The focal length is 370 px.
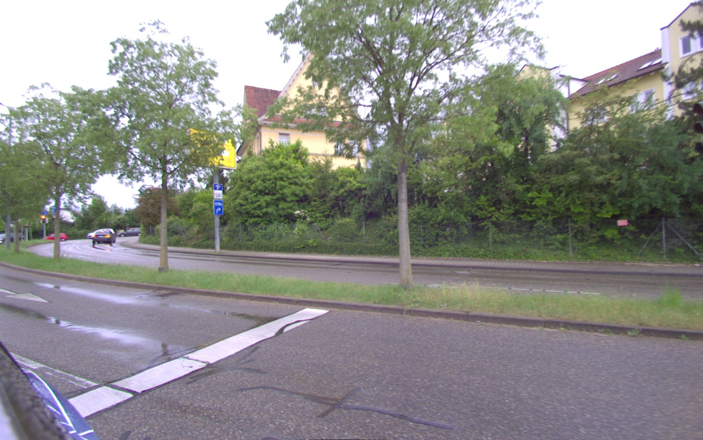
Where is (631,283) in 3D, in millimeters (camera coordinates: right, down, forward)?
(9015, 1978, 11545)

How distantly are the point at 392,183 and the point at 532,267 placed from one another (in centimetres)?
743

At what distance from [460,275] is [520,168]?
228 inches

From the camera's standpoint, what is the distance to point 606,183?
517 inches

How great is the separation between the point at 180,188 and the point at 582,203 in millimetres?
15165

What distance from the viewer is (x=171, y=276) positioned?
34.0 feet

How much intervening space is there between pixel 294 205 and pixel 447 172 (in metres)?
9.90

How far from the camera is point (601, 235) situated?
15.1 metres

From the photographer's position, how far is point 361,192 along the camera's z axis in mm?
21212

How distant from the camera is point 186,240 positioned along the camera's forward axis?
30303 millimetres

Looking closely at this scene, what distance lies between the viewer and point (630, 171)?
13621 mm

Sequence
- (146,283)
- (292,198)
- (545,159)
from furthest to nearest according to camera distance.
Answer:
(292,198), (545,159), (146,283)

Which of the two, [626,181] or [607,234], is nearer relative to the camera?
[626,181]

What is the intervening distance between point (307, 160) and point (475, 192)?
13989mm

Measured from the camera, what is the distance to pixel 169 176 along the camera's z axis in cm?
1031

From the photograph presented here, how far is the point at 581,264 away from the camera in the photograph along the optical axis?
1425 cm

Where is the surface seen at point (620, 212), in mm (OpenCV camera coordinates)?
(10450, -236, 13934)

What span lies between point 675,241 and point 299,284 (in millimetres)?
13957

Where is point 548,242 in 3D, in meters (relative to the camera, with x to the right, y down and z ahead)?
(8.46, 0.95, 15.26)

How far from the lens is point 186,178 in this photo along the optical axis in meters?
10.2

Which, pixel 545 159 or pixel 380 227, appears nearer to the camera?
pixel 545 159

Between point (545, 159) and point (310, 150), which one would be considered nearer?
point (545, 159)

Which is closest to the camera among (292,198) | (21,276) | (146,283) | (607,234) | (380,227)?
(146,283)
